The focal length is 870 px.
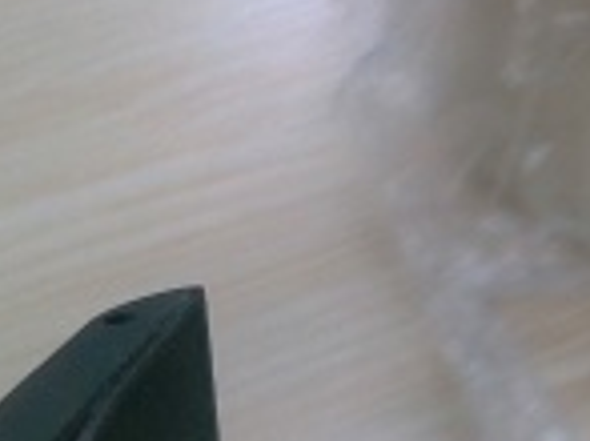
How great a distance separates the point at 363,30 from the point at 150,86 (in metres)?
0.073

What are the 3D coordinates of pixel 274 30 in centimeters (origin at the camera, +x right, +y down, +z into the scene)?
(-0.5, -6.5, 31.2)

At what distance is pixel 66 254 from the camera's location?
25.4 cm

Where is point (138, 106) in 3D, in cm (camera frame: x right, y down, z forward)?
(-4.7, -3.5, 29.0)

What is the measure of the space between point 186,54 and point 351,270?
0.104 m

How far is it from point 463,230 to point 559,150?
41 mm

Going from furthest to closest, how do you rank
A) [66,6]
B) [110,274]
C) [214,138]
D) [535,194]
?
[66,6], [214,138], [110,274], [535,194]

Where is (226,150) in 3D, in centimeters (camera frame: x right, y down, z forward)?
(-1.9, -2.1, 27.7)

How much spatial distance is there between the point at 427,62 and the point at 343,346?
76 millimetres

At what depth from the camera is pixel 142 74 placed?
0.300 metres

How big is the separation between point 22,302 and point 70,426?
0.589 ft

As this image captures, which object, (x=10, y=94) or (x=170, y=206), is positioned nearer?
(x=170, y=206)

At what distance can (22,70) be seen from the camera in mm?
302

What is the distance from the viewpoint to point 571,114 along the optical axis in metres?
0.195

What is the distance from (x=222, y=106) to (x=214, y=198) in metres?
0.038

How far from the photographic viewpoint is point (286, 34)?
1.018ft

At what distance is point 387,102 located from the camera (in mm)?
221

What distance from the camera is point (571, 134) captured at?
0.649ft

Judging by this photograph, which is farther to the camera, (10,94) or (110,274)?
(10,94)

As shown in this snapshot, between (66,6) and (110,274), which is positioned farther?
(66,6)

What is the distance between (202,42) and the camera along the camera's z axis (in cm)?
30.8

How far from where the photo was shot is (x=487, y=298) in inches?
9.08

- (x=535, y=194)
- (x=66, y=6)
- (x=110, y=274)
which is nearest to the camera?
(x=535, y=194)
